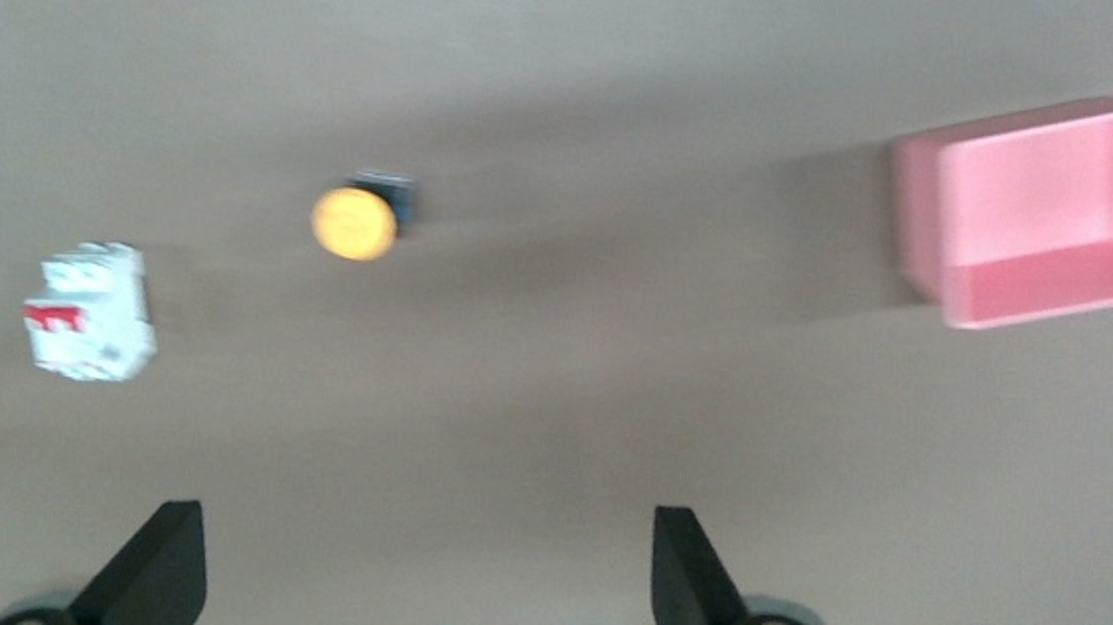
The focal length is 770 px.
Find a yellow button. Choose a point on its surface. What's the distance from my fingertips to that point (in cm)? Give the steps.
Where the fingertips would meet: at (436, 525), depth ≈ 16.4 cm
Yellow button: at (356, 225), depth ≈ 41.5 cm
Forward = object depth − fingertip depth = 41.5 − 16.4 = 25.1 cm
Right of the fingertips ≈ -6.0 cm
Down from the fingertips ≈ -7.2 cm
Straight-line distance = √(forward² + right² + down²) = √(25.1² + (-6.0)² + (-7.2)²) = 26.8 cm
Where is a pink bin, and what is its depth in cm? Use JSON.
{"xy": [1005, 196], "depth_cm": 47.5}
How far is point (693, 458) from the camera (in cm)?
53.4
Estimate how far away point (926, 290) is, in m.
0.496
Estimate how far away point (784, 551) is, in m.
0.552
